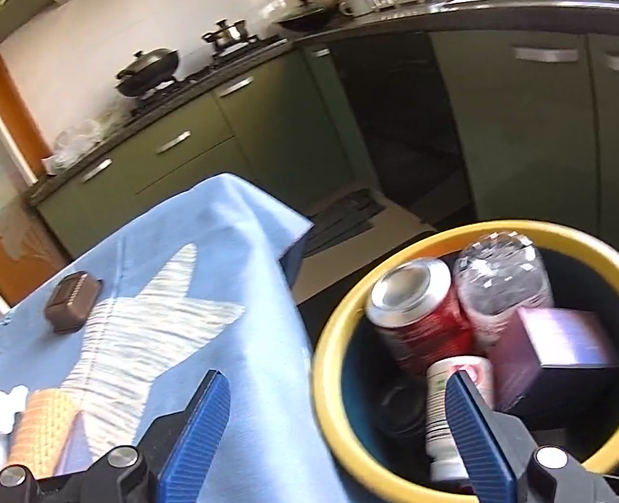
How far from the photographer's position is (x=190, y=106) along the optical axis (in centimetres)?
145.9

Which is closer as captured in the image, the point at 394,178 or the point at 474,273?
the point at 474,273

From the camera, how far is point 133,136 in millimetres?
1435

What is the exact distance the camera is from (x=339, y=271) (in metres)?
1.460

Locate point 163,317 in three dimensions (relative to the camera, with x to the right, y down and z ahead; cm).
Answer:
(-11.8, 5.1, 30.7)

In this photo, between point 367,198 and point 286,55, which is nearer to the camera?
point 286,55

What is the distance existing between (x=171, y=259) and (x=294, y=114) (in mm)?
1347

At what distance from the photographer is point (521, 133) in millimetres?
650

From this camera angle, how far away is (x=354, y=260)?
1469 mm

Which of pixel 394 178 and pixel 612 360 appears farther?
pixel 394 178

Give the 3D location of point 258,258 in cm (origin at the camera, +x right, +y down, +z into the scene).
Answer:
(-4.2, 0.5, 33.2)

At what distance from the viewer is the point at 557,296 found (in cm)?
26.0

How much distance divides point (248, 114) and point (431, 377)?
4.824ft

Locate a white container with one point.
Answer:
[441,439]

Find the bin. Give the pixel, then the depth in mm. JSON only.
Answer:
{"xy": [340, 334], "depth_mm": 284}

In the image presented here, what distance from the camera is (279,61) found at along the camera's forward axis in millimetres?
1483

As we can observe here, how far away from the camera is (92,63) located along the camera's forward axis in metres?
1.650

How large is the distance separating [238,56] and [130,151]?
61.7cm

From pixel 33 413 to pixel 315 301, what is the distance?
1.173m

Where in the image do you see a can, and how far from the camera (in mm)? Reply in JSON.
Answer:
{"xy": [412, 308], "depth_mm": 262}

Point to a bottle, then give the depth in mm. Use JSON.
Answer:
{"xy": [503, 275], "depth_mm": 243}

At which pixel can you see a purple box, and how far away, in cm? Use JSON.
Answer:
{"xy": [555, 360], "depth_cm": 19.9}
